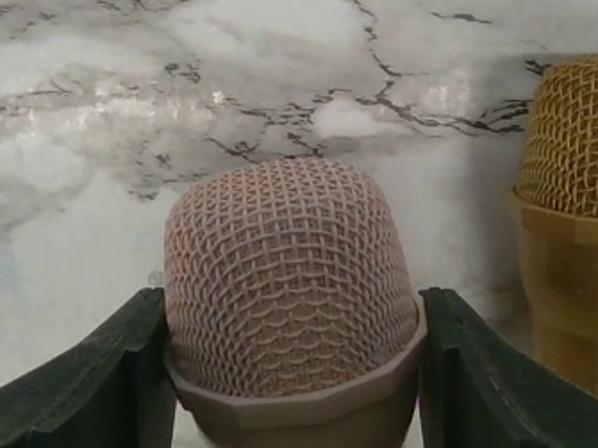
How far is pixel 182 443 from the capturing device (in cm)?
18.4

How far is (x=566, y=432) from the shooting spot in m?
0.072

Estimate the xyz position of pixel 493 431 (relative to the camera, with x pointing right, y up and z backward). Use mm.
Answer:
(23, -25, -83)

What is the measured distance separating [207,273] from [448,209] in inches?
2.82

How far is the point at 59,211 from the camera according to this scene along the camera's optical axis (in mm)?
172

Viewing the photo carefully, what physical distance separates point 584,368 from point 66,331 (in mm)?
122

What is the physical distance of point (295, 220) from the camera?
0.125m

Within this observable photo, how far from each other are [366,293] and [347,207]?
0.016m

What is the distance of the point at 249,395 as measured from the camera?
120 millimetres

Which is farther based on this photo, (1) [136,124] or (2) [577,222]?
(1) [136,124]

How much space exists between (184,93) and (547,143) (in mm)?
83

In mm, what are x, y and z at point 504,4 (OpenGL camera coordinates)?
(48, 51, -161)

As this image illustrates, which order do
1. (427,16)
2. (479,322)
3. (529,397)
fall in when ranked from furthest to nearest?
(427,16), (479,322), (529,397)

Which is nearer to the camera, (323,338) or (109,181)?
(323,338)

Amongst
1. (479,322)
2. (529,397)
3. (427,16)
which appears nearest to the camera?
(529,397)

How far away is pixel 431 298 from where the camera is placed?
135 millimetres

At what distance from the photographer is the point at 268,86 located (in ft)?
0.543

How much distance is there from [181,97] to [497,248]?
0.280 feet

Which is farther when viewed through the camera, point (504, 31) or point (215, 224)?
point (504, 31)

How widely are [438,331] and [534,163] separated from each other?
0.146ft

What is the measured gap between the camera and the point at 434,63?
164 mm

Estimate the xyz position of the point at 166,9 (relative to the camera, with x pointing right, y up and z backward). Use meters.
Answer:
(-0.030, 0.049, -0.162)

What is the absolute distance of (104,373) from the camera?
0.099 meters
